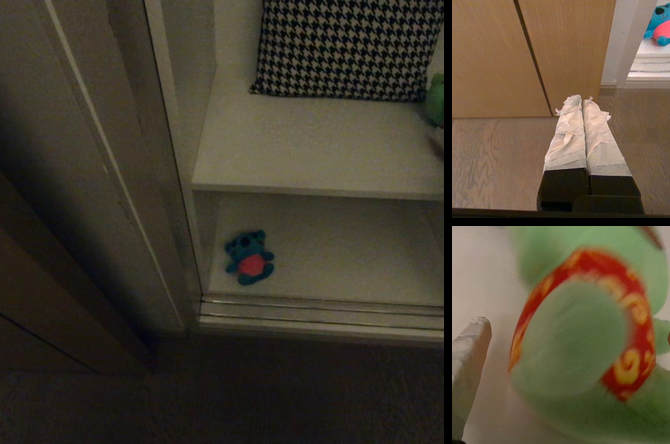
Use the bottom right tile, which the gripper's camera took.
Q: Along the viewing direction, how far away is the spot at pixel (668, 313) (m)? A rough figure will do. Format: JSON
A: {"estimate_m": 0.24}
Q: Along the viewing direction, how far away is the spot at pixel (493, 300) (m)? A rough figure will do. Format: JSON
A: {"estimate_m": 0.19}
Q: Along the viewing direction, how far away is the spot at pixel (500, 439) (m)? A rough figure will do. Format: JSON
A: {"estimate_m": 0.13}
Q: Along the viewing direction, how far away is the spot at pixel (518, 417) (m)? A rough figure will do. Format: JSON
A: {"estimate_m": 0.14}
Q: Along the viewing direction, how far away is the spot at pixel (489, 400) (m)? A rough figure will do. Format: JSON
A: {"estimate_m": 0.14}
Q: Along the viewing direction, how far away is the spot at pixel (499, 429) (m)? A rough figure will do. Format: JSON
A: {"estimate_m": 0.13}
